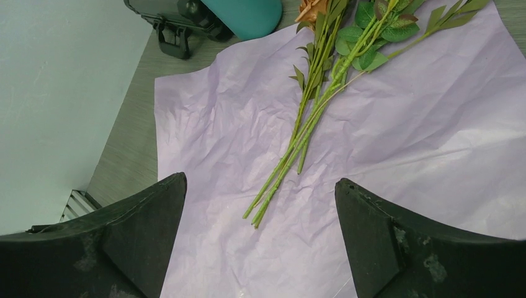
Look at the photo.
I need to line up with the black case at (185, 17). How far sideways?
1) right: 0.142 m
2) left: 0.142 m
2
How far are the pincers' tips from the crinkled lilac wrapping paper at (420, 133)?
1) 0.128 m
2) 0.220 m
2
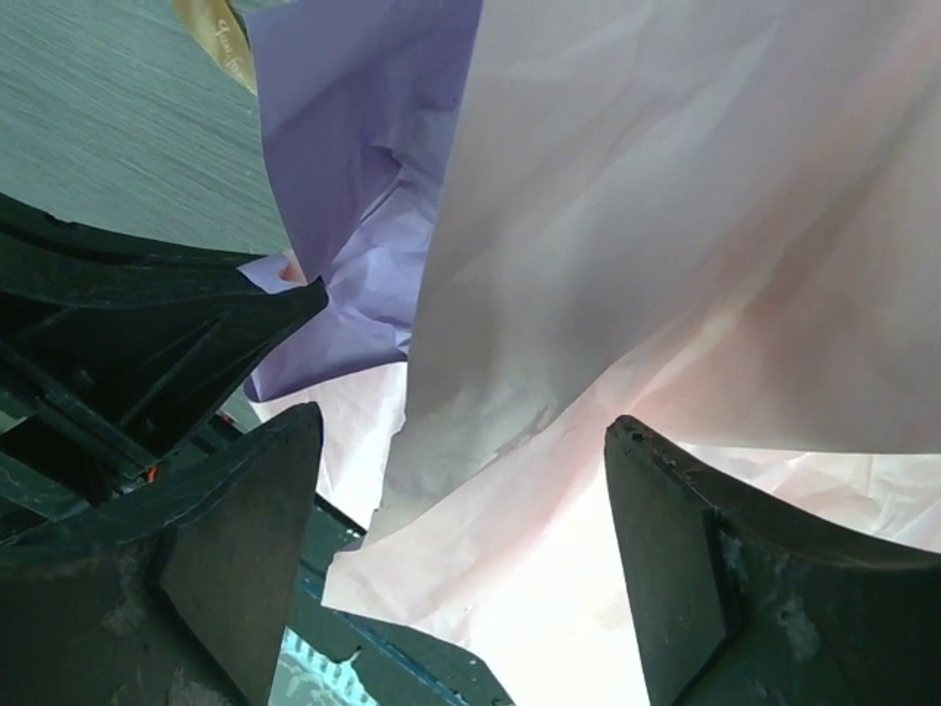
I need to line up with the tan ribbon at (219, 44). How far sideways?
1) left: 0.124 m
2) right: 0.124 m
1
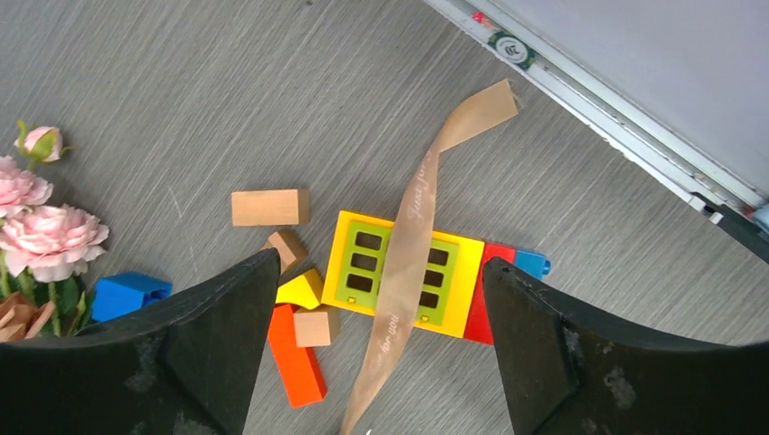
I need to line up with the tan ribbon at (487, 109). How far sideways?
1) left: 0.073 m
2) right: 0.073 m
2
